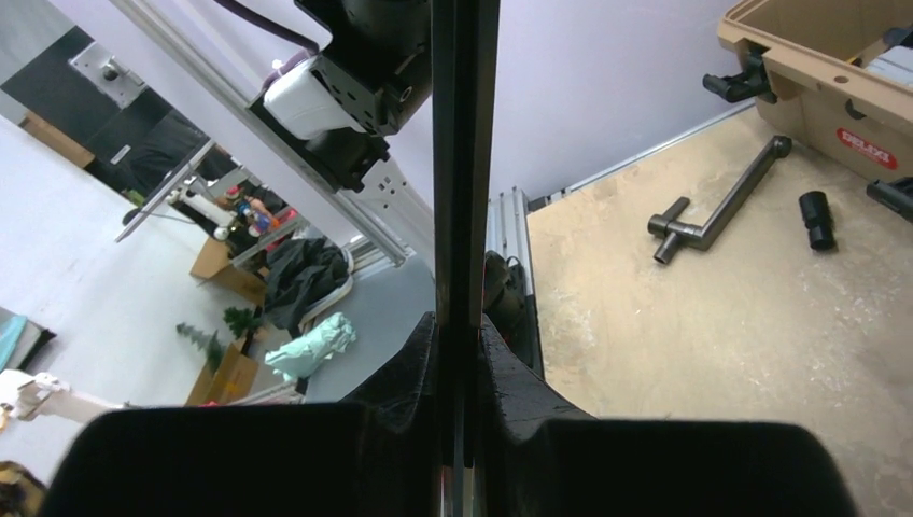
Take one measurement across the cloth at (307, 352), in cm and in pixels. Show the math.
Real span ≈ 17.5 cm
Edge pixels: (274, 372), (353, 326)
Apparent span = √((353 − 274)² + (372 − 326)²) = 91 px
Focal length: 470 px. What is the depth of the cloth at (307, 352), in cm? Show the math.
Distance from the camera = focal length × real span / apparent span = 470 × 17.5 / 91 = 90.4 cm
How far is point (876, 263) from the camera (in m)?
0.48
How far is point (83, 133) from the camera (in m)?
1.00
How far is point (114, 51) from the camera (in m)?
0.85
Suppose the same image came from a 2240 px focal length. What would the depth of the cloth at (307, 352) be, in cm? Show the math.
Distance from the camera = focal length × real span / apparent span = 2240 × 17.5 / 91 = 430.8 cm
